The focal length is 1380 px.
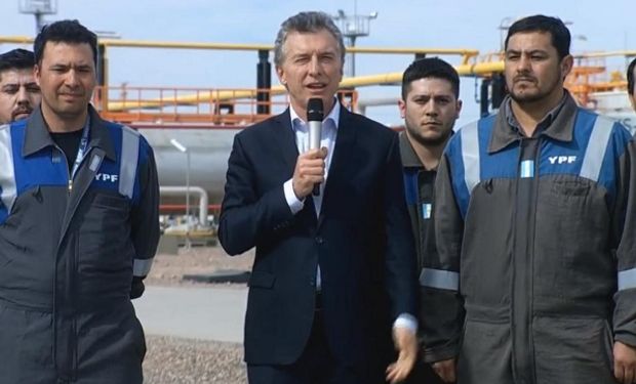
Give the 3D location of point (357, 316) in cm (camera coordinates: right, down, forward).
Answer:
(15, 46, 510)

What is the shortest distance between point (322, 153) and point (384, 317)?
2.72 ft

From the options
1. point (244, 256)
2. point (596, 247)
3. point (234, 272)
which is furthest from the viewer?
point (244, 256)

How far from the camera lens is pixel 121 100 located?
32.8m

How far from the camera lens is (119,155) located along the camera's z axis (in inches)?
205

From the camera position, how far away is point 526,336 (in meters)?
5.06

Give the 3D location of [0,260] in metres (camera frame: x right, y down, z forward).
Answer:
(-1.16, 0.25, 5.04)

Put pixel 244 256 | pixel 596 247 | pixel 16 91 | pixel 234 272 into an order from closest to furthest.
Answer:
pixel 596 247 → pixel 16 91 → pixel 234 272 → pixel 244 256

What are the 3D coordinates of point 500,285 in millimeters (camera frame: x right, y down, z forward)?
(674, 346, 5109)

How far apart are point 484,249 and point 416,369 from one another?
0.71m

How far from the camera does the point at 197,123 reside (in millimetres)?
29906

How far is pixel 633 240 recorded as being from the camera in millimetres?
4953

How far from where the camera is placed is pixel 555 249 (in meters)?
4.99

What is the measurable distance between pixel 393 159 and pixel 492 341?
781 millimetres

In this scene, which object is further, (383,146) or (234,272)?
(234,272)

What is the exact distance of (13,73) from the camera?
6.24m

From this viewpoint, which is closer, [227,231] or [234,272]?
[227,231]

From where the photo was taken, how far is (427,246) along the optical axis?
5531 millimetres

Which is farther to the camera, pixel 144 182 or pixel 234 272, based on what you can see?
pixel 234 272

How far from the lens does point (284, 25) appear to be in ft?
16.9

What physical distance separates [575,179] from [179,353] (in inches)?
252

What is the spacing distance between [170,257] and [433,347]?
53.2 ft

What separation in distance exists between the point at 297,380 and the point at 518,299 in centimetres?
86
